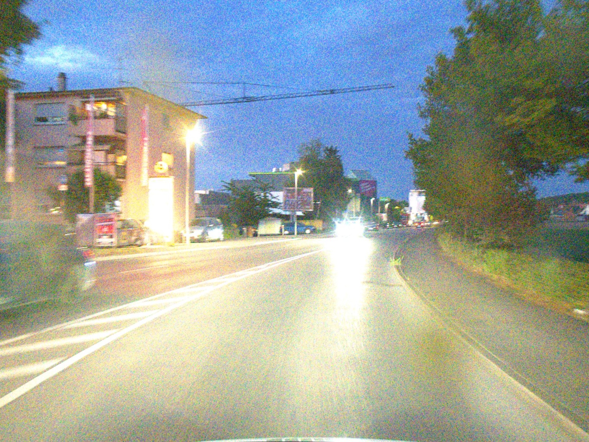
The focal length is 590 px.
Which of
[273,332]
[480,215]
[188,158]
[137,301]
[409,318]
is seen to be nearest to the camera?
[273,332]

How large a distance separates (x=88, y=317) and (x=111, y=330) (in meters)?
1.25

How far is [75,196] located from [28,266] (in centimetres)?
2605

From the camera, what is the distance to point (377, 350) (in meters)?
6.91

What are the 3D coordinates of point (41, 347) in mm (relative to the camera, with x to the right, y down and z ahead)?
(-2857, 1361, 6652)

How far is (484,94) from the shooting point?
11.6 meters

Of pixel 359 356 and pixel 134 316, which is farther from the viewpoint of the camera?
pixel 134 316

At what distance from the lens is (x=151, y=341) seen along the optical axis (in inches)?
279

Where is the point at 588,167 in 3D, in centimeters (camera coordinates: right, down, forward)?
(750, -130, 1530)

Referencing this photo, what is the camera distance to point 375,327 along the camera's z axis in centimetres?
840

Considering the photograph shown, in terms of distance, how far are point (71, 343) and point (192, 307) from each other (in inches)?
122

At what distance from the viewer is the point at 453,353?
6.92m

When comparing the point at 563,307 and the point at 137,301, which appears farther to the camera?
the point at 137,301

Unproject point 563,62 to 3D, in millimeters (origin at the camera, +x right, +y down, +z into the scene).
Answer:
(4801, -2704, 10691)

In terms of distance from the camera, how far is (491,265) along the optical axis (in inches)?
561

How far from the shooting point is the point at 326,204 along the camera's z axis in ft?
248

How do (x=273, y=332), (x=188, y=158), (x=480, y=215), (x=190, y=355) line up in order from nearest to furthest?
(x=190, y=355)
(x=273, y=332)
(x=480, y=215)
(x=188, y=158)

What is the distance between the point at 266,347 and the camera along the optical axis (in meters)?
6.94

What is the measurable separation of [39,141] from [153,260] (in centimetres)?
2602

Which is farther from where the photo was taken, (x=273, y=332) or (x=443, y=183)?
(x=443, y=183)

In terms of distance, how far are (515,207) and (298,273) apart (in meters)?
9.09

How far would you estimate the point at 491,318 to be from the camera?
8.59 m

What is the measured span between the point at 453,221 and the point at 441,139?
10630 mm
